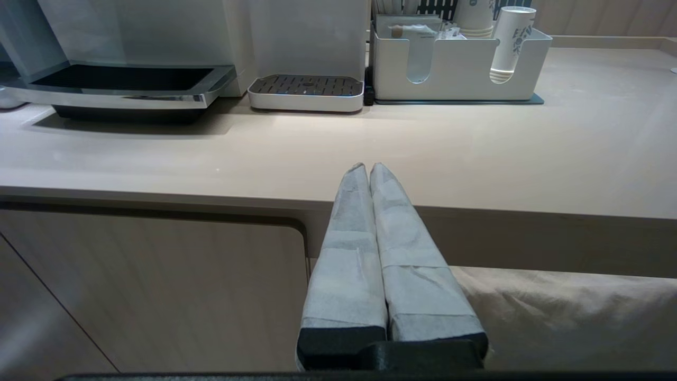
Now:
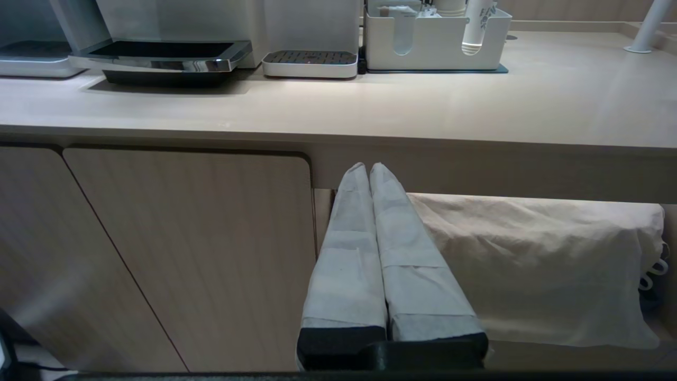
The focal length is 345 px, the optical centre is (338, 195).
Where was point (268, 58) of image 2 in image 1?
[256, 86]
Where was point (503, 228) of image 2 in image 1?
[532, 282]
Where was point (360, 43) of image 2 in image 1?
[367, 63]
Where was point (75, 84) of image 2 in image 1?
[18, 119]
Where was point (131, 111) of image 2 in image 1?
[80, 160]
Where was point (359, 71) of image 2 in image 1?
[366, 102]
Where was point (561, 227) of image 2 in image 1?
[603, 283]
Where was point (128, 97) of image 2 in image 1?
[81, 138]
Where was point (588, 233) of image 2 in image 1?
[636, 292]
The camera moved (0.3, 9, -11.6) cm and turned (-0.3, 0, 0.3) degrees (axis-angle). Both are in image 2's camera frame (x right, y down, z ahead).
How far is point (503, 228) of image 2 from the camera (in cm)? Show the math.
Match in image 1: (532, 282)
Lens distortion: small
With the camera's turn undone = (532, 282) rotated by (0.3, 0, -0.3) degrees = (532, 279)
Disparity in y = 279 - 228 = 51 px
Pixels from centre = 279 - 195 = 84 px
Depth = (focal length · move down - pixels from centre · move ahead) / disparity = (345 · 9 - 84 · (-11.6)) / 51 = (3105 - (-974.4)) / 51 = 4079.4 / 51 = 80.0 cm
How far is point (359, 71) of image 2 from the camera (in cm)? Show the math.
Match in image 1: (366, 102)
Lens distortion: small
With the camera's turn undone = (366, 102) rotated by (0.3, 0, -0.3) degrees = (366, 100)
Disparity in y = 100 - 71 = 29 px
Pixels from centre = 100 - 195 = -95 px
Depth = (focal length · move down - pixels from centre · move ahead) / disparity = (345 · 9 - (-95) · (-11.6)) / 29 = (3105 - 1102) / 29 = 2003 / 29 = 69.1 cm
